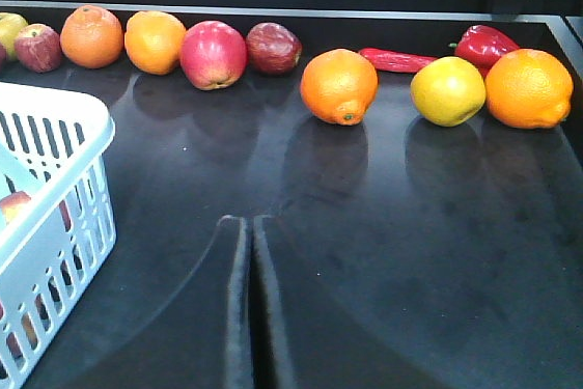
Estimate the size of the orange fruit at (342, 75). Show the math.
Real span ≈ 9.1 cm
Edge pixels: (321, 119), (355, 51)
Apparent span = √((355 − 321)² + (119 − 51)²) = 76 px
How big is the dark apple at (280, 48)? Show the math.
Real span ≈ 7.6 cm
Edge pixels: (247, 48), (301, 48)
Apparent span = 301 − 247 = 54 px
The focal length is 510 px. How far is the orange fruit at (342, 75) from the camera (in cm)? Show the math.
Distance = focal length × real span / apparent span = 510 × 9.1 / 76 = 61.1 cm
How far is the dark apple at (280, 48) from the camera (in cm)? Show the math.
Distance = focal length × real span / apparent span = 510 × 7.6 / 54 = 71.8 cm
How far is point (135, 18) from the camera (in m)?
0.744
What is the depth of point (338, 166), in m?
0.583
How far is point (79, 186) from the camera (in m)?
0.401
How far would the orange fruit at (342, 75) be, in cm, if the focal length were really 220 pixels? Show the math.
Distance = focal length × real span / apparent span = 220 × 9.1 / 76 = 26.3 cm
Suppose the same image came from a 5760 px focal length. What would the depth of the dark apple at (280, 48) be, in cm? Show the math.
Distance = focal length × real span / apparent span = 5760 × 7.6 / 54 = 810.7 cm
